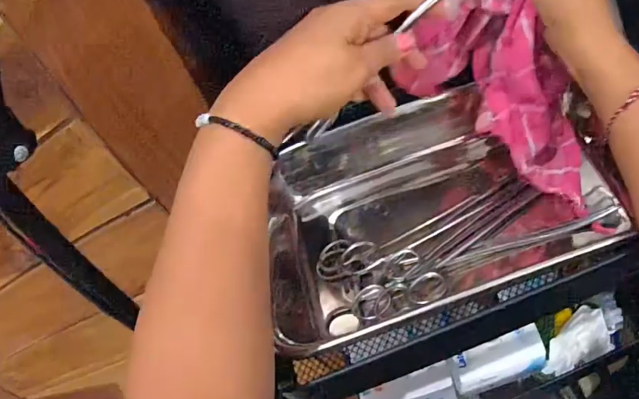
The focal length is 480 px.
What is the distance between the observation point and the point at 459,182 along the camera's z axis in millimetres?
467

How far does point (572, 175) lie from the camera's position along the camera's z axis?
365 millimetres

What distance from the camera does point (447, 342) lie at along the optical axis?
29.7cm

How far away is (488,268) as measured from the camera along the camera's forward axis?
0.346 m

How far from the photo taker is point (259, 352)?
0.841 ft

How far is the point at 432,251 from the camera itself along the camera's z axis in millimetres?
364

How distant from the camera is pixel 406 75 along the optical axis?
1.213ft
